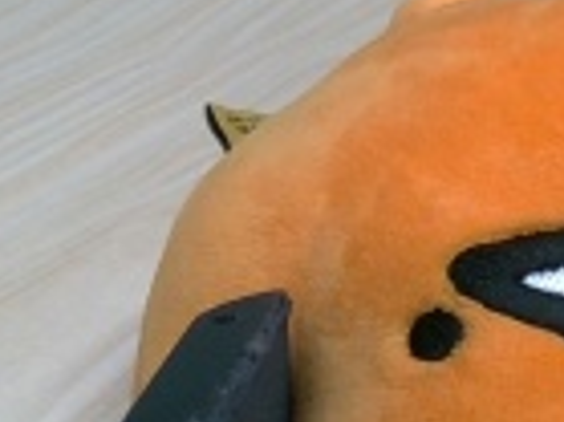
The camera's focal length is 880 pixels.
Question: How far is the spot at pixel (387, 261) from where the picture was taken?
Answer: 91 mm

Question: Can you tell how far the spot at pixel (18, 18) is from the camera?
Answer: 304 mm

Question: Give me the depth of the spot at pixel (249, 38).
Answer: 306 mm

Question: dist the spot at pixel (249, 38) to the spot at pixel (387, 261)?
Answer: 225 mm

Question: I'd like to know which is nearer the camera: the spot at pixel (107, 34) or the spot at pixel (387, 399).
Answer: the spot at pixel (387, 399)

